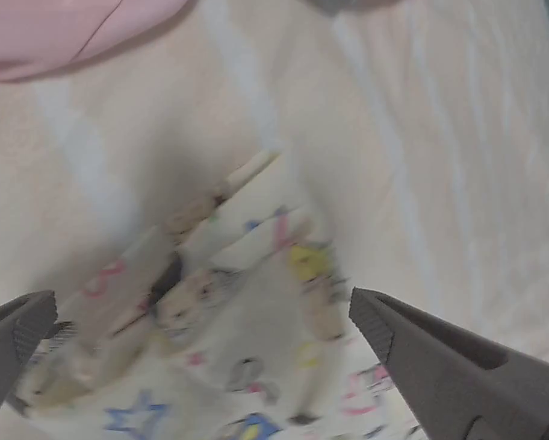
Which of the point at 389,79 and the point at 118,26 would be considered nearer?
the point at 118,26

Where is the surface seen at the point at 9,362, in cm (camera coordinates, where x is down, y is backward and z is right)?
(4.0, -6.0, -6.3)

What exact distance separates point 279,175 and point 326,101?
48 mm

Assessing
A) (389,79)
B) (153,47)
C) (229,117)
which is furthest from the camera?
(389,79)

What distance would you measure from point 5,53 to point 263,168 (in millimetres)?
113

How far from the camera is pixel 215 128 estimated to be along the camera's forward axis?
0.125 meters

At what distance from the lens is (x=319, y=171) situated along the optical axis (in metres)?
0.162

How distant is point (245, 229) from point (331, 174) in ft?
0.223

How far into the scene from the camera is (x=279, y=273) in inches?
5.12

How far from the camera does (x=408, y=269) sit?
0.753ft

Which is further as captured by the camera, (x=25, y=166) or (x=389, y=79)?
(x=389, y=79)

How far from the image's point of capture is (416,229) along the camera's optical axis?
0.227 metres

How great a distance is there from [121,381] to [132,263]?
44mm

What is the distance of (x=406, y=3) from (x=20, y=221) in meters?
0.266

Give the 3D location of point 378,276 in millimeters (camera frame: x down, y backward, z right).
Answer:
(38, -208, 68)

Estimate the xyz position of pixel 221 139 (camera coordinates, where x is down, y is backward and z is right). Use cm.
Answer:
(-3.4, -12.8, -2.2)

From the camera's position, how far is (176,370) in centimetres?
10.5

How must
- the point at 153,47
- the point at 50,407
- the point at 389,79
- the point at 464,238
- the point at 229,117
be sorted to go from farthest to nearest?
the point at 464,238 > the point at 389,79 > the point at 229,117 > the point at 153,47 > the point at 50,407

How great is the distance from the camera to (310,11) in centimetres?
14.2

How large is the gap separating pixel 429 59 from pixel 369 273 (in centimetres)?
16.3

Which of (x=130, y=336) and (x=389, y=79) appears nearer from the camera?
(x=130, y=336)

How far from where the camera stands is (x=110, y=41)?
0.085 m

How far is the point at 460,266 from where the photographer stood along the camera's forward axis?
28.7cm
